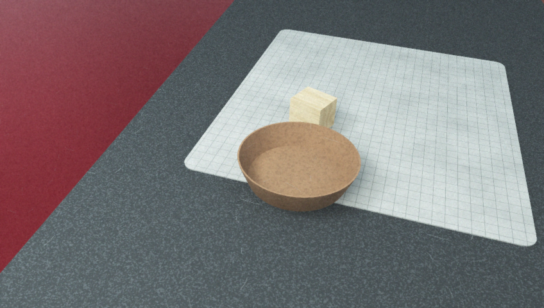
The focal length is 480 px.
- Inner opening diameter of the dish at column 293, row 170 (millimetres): 137
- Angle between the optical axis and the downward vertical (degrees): 53
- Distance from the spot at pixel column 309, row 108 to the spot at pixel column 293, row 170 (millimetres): 93
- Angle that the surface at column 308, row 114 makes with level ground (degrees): 90
